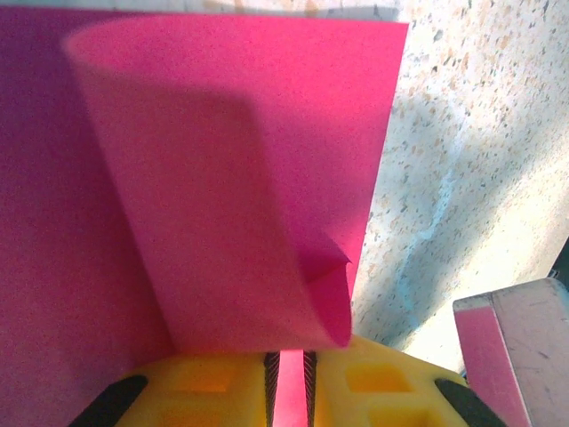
1. If I drew a straight line from the point at (188, 306) to the paper at (222, 178), how long would it be?
About 2.6 cm.
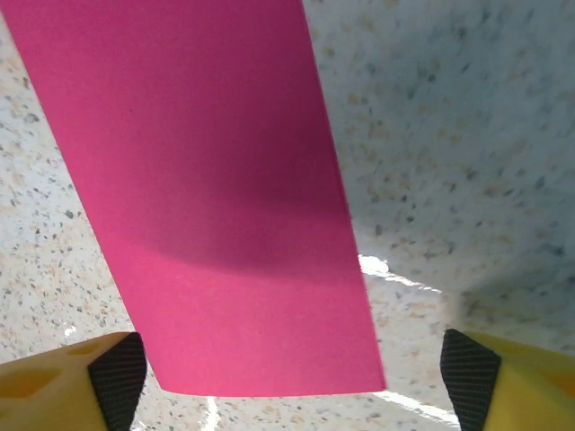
2. If I drew a straight line from the point at (191, 218) to the paper at (207, 180), how long would it be?
About 1.6 cm.
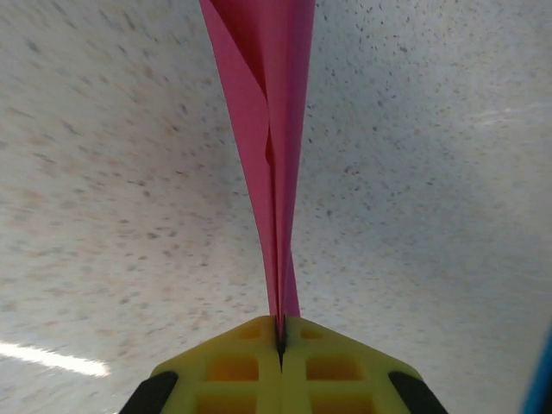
3. If I drew a straight line from the point at (384, 253) to the point at (342, 341), how long would it be?
About 19.0 cm.
